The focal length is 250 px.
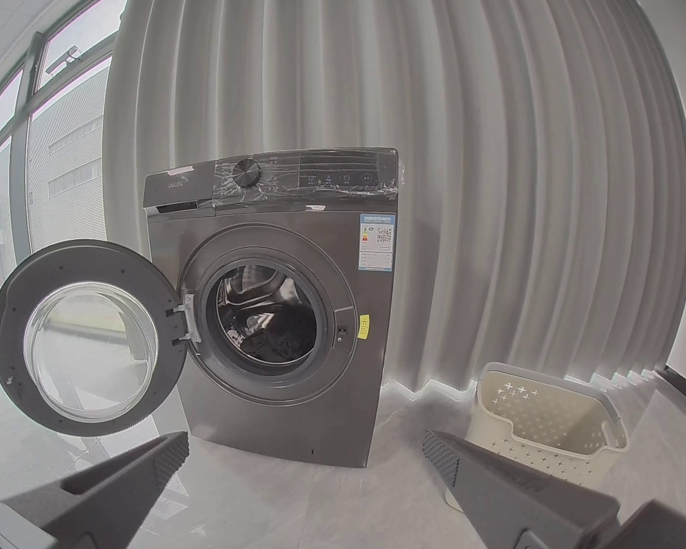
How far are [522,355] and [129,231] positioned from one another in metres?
1.916

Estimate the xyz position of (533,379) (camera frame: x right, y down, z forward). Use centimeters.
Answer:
(53.5, 26.6, 57.3)

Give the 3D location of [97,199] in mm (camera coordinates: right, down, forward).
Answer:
(-1494, -532, 1112)

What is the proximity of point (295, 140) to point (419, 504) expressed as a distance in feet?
4.122

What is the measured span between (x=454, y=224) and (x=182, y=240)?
2.937 ft

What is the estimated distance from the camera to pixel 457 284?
991mm

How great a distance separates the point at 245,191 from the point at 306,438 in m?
0.641

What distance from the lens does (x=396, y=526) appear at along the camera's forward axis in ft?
1.451

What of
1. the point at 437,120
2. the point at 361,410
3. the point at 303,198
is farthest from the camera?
the point at 437,120

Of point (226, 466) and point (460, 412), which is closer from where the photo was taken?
point (226, 466)

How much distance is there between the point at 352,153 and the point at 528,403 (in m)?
0.779

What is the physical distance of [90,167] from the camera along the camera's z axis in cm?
107.5

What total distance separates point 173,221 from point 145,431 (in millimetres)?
769

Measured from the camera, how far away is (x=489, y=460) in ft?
0.217

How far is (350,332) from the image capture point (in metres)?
0.534

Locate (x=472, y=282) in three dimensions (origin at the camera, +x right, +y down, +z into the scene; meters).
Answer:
(0.509, 0.022, 0.954)

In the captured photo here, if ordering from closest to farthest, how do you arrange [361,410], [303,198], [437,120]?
[303,198]
[361,410]
[437,120]

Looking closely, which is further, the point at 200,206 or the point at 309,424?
the point at 309,424

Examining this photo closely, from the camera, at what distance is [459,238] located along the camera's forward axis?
0.961m

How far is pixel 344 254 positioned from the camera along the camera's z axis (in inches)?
19.66

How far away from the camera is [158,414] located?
72.5 centimetres

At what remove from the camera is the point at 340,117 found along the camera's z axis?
2.816ft
